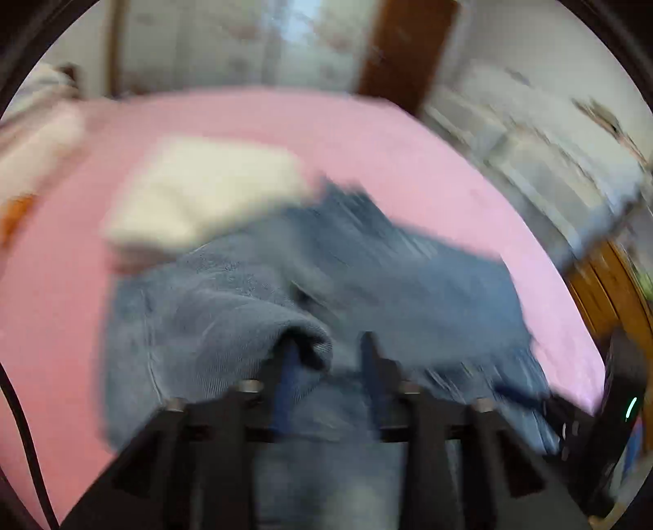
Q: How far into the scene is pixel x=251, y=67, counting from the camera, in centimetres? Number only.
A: 134.6
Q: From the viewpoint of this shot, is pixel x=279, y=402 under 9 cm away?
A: Yes.
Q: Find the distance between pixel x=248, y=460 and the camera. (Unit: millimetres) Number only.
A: 49
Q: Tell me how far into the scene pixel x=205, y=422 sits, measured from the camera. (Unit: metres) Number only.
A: 0.059
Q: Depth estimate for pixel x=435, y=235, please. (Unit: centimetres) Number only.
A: 45.1
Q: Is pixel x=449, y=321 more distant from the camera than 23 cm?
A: Yes.
